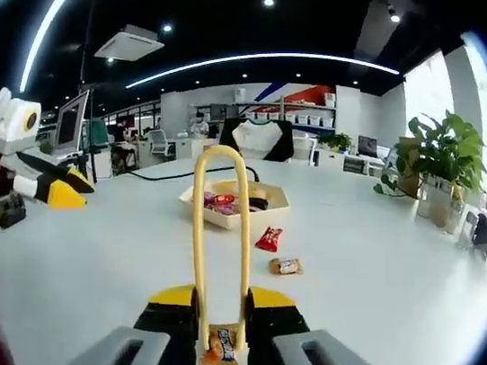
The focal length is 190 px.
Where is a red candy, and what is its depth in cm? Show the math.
Position in the image: (269, 238)
Edges: (265, 250), (272, 227)
Apparent size = √((272 - 265)² + (250 - 227)²) = 24 px
Actual size ≈ 3.4 cm
Distance from the camera = focal length · actual size / apparent size = 190 · 3.4 / 24 = 26.9 cm
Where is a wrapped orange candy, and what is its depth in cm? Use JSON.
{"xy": [219, 345], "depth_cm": 10.9}
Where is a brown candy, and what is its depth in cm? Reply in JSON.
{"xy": [285, 266], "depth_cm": 19.6}
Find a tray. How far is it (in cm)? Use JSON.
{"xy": [272, 209], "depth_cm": 28.8}
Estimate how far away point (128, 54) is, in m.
2.267
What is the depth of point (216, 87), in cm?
479.0
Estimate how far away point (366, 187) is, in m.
0.574
